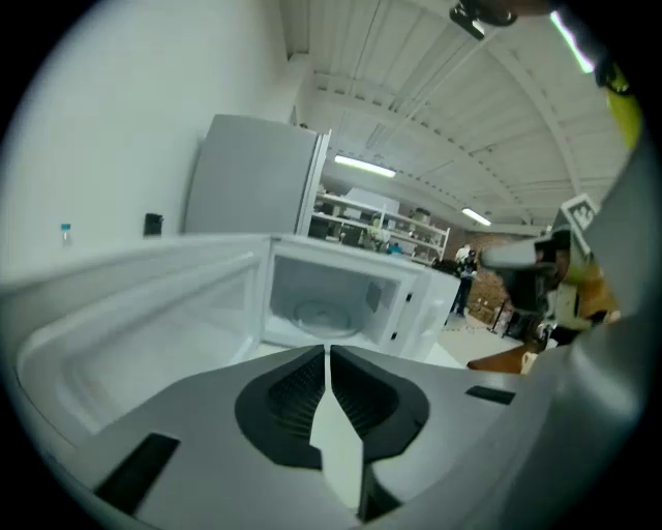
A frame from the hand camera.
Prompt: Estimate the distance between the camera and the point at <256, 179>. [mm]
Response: 565

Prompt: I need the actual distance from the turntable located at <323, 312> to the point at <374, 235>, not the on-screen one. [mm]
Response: 1471

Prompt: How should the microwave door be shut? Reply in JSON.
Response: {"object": "microwave door", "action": "push it shut along its hinge arc", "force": "gentle", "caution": "keep the gripper clear of the door frame"}

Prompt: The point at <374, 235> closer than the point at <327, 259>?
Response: nope

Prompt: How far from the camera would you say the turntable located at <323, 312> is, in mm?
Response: 467

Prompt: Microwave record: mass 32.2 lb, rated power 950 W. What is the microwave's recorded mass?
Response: 32.2 lb

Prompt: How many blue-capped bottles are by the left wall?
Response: There is one blue-capped bottle by the left wall.

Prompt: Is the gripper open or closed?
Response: The gripper is closed, or very nearly so.

